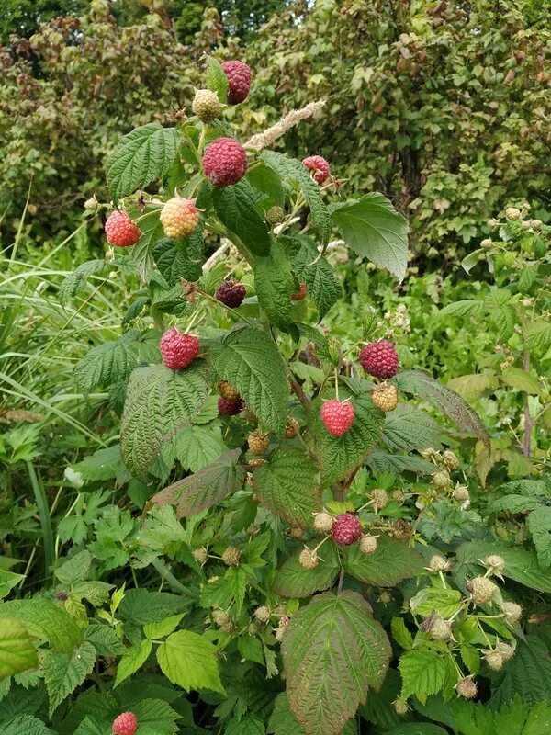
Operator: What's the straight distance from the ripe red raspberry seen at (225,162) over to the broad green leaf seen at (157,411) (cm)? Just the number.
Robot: 11.7
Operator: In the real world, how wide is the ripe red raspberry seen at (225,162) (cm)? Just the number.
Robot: 2.0
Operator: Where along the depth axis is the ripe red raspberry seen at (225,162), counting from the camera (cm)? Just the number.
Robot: 40.3
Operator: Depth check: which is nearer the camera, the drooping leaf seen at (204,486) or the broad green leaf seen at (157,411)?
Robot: broad green leaf
